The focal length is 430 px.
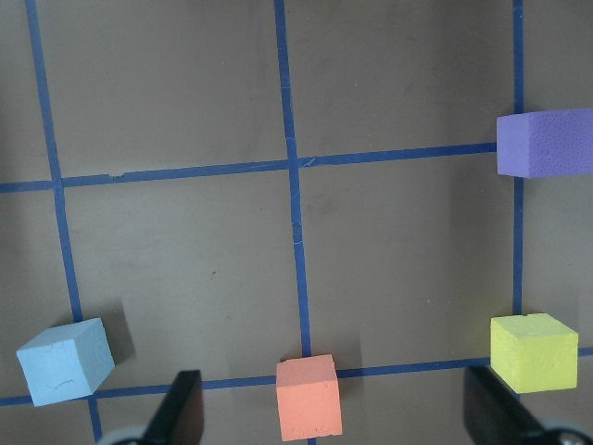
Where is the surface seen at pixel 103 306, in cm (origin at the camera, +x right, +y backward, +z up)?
(-21.3, -47.0, -9.2)

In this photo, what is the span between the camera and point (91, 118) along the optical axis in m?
0.437

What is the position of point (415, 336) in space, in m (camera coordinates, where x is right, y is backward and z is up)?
(0.131, -0.483, -0.127)

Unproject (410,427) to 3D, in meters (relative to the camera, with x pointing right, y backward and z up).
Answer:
(0.130, -0.502, -0.239)

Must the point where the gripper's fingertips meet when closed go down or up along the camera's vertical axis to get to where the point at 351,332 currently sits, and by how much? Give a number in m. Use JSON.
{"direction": "down", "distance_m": 0.065}

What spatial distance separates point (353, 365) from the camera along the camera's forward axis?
1.598 feet

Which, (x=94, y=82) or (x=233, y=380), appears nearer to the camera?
(x=94, y=82)

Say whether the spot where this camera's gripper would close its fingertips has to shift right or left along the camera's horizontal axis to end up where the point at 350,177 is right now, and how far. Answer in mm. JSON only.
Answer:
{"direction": "right", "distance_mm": 43}

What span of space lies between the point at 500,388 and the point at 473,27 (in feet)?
1.333

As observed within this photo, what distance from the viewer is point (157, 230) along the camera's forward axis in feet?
1.501

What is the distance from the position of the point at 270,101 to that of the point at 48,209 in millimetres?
258

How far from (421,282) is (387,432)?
0.603ft

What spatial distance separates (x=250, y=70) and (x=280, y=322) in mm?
268

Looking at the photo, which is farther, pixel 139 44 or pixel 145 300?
pixel 145 300

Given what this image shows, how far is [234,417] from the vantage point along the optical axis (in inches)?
19.48

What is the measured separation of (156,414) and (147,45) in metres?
0.400

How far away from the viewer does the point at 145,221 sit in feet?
1.495

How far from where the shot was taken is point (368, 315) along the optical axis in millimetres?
478

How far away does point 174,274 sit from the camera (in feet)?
1.529

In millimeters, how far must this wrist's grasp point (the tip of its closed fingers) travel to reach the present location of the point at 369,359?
347

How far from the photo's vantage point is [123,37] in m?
0.425

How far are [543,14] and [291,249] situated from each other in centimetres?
34.9

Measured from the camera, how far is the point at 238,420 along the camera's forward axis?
49.6cm

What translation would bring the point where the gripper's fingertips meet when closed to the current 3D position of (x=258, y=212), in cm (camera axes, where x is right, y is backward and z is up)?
(-5.4, -29.7, 6.8)

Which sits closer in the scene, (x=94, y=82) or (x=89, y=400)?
(x=94, y=82)
